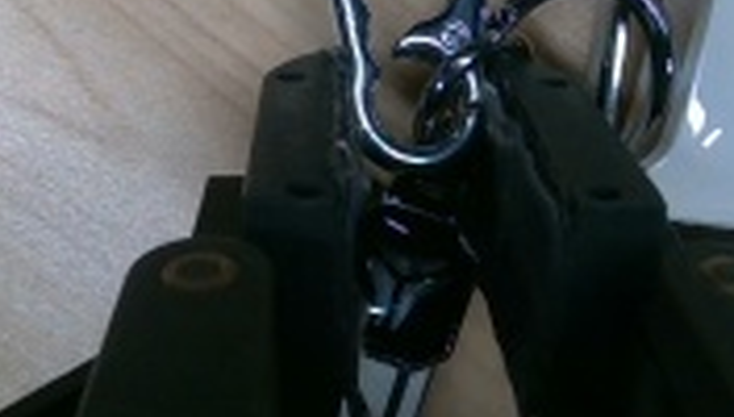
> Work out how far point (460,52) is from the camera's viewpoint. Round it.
In this image, the depth of point (460,52) is roughly 0.09 m.
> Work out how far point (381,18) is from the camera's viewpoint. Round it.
In this image, the depth of point (381,18) is roughly 0.10 m.
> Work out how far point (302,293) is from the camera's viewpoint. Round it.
In this image, the depth of point (302,293) is roughly 0.08 m.
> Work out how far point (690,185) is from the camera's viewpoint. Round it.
In this image, the depth of point (690,185) is roughly 0.10 m.
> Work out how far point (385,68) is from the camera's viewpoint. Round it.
In this image, the depth of point (385,68) is roughly 0.09 m.
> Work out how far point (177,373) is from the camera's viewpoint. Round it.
In this image, the depth of point (177,373) is roughly 0.06 m.
